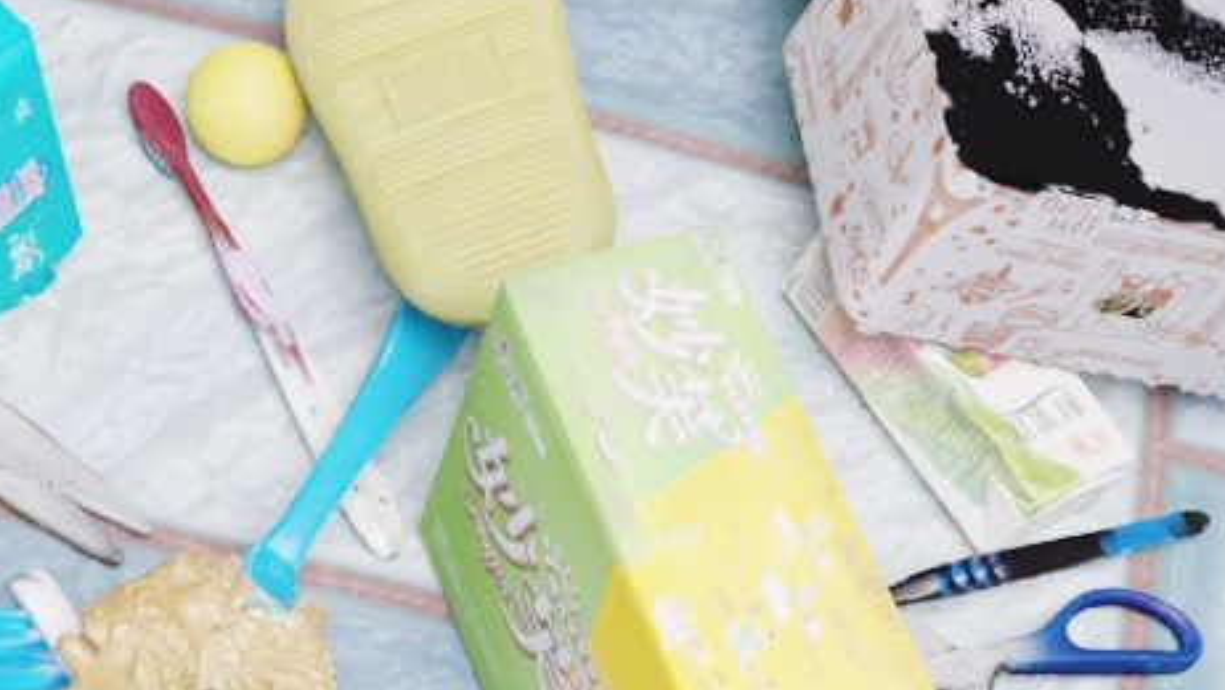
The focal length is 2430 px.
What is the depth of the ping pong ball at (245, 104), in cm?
80.8
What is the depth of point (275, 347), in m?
0.79
